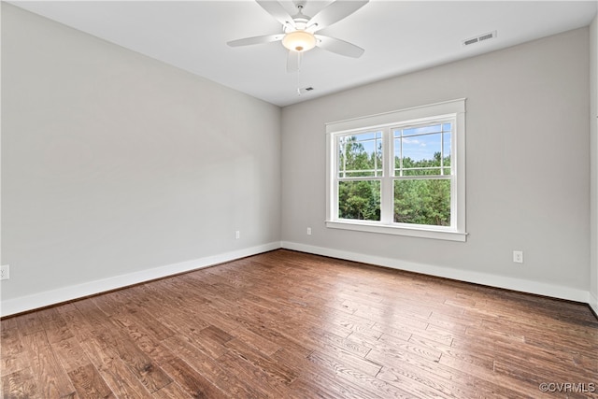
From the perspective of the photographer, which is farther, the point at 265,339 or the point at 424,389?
the point at 265,339

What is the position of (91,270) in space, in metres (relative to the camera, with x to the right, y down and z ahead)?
(-2.24, 0.77, 2.84)

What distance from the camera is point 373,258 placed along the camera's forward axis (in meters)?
4.05

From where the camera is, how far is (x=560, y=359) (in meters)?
1.76

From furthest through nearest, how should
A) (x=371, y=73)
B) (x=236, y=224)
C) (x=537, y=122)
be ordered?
(x=236, y=224) > (x=371, y=73) > (x=537, y=122)

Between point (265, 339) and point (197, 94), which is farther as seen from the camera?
point (197, 94)

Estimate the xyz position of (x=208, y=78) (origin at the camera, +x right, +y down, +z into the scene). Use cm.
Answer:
(-133, -179, 389)

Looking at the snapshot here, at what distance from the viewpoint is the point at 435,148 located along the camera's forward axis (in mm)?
3627

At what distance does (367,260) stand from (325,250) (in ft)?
2.59

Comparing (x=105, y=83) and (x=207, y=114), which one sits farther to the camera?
(x=207, y=114)

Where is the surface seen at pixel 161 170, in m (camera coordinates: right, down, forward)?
(-1.79, -0.38, 3.42)

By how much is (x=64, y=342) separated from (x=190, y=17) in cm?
295

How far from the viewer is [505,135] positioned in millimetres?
3014

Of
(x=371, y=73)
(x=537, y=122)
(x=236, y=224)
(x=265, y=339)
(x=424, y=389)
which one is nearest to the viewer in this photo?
(x=424, y=389)

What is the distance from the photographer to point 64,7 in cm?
240

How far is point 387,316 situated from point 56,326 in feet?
9.32

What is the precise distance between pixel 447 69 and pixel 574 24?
1135 millimetres

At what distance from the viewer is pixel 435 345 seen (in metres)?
1.94

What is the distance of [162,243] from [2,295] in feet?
4.64

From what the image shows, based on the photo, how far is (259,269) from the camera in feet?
12.6

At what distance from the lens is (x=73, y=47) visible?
270 centimetres

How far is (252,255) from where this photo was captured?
15.2ft

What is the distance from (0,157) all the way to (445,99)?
15.6ft
